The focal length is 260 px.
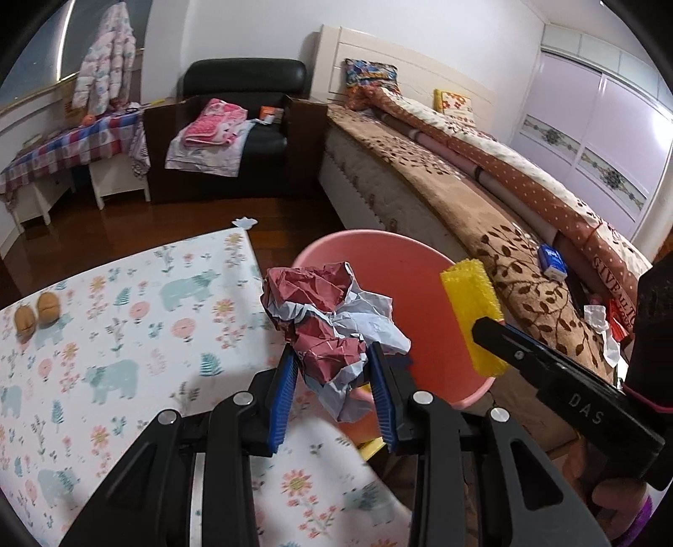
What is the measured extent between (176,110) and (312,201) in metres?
0.876

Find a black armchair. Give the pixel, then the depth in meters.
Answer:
(265, 147), 1.079 meters

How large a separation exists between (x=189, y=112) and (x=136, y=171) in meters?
0.411

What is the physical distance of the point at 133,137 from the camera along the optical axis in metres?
0.812

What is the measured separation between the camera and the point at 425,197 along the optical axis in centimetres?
56.9

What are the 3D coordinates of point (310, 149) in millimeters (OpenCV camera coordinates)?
(-120, -677, 1158)

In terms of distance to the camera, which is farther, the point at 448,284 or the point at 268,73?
the point at 268,73

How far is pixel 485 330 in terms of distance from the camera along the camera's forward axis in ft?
0.475

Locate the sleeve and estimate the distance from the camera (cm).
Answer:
(472, 311), 15.5 cm

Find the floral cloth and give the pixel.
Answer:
(105,336)

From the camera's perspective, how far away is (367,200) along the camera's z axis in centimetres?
85.6

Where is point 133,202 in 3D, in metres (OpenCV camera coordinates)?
(-1.166, -0.484, 1.109)

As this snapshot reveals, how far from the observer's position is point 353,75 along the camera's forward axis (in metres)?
1.284

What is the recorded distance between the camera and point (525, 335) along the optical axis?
0.422 feet

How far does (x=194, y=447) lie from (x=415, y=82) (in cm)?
219.6

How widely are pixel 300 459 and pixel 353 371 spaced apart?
105 mm

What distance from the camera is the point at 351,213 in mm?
981

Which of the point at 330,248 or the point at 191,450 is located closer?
the point at 191,450

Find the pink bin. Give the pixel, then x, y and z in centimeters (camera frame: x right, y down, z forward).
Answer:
[403,252], at (8.7, -4.2, 31.8)

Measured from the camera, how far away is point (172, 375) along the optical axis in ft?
0.575

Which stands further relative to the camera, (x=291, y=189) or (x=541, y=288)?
(x=291, y=189)
